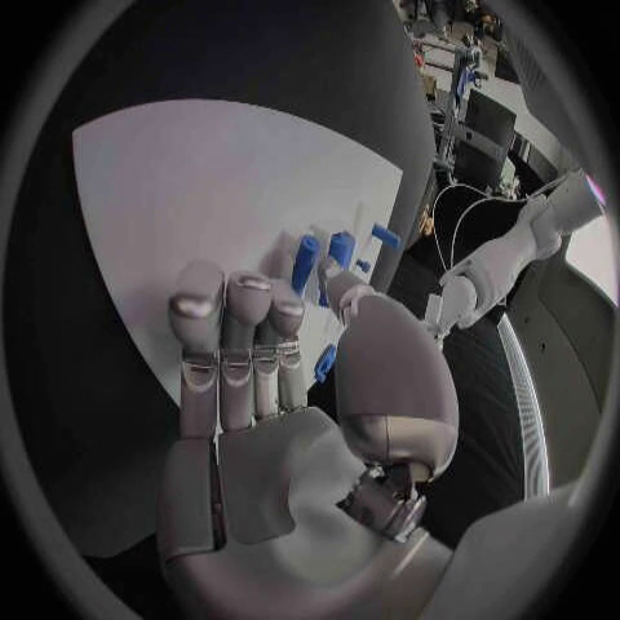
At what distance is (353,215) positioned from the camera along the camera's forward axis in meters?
0.196

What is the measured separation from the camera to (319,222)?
0.157 metres

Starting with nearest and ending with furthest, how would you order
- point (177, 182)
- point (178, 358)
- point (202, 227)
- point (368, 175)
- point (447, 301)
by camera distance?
point (177, 182) → point (202, 227) → point (178, 358) → point (368, 175) → point (447, 301)

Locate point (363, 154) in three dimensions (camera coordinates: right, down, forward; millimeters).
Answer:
(64, -136, 156)

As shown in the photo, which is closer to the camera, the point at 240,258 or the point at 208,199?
the point at 208,199

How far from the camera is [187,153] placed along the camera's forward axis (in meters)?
0.058

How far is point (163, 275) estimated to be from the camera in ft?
0.250

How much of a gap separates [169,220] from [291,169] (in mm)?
82

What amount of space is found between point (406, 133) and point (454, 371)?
156.0 centimetres

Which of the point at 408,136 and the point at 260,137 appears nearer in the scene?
the point at 260,137

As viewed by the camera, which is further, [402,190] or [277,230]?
[402,190]

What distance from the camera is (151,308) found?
0.252 ft

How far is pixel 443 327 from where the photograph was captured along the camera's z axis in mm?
288

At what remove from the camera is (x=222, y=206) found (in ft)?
0.282

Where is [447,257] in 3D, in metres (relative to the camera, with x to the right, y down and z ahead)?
(2.175, -0.637, 2.094)

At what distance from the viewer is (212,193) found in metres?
0.078

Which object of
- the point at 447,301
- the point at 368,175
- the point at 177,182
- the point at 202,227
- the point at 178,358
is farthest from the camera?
the point at 447,301

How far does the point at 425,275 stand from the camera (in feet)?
7.201

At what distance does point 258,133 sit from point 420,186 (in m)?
0.592

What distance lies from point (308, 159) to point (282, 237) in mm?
53

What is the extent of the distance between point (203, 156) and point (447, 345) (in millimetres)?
1898

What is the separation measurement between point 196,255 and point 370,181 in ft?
0.672

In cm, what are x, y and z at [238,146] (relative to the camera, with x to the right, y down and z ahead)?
(-3.6, -7.1, 7.4)
